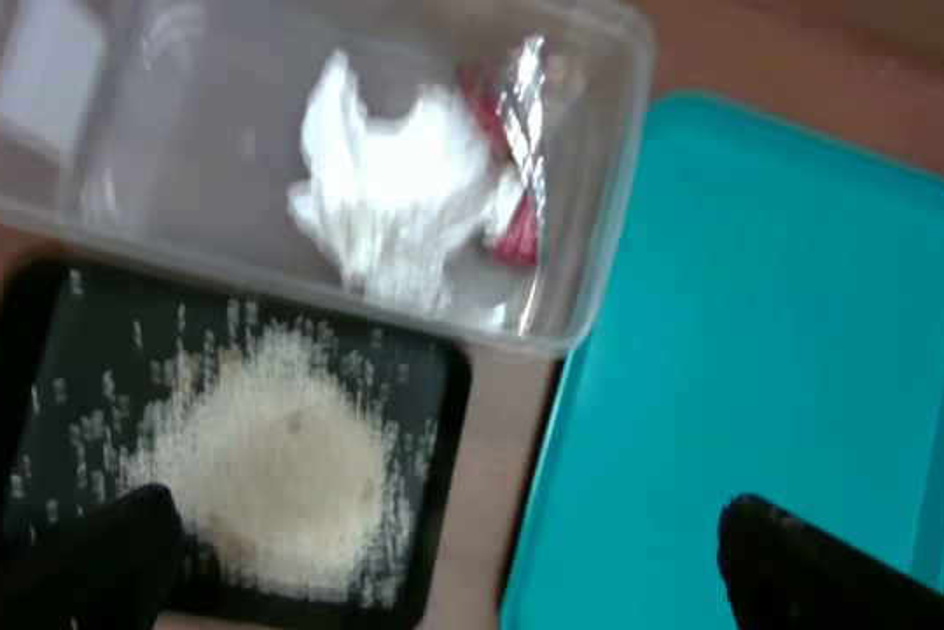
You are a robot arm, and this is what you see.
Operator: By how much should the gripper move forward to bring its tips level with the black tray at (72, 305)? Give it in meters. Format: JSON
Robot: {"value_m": 0.245}
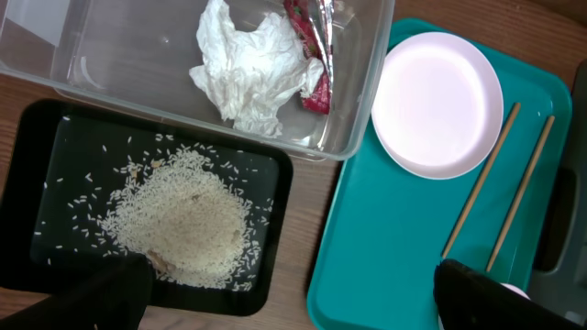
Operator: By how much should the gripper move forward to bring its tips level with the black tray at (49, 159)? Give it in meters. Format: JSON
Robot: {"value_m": 0.218}
